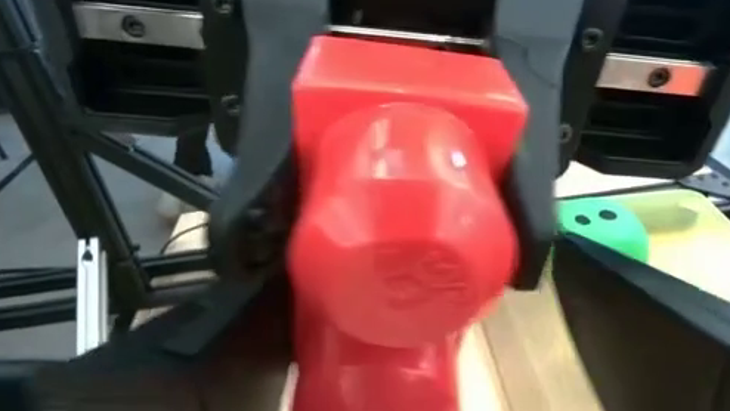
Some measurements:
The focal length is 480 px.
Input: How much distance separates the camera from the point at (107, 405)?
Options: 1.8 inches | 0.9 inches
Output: 1.8 inches
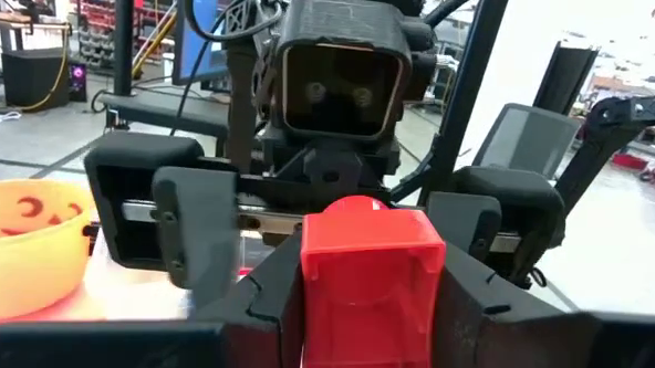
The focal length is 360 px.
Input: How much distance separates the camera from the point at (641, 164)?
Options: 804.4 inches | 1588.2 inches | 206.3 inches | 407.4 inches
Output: 206.3 inches
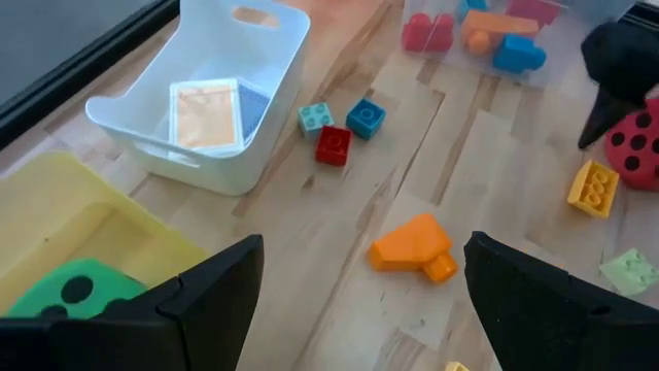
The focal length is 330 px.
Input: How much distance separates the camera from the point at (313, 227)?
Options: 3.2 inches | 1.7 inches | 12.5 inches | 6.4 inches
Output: 12.5 inches
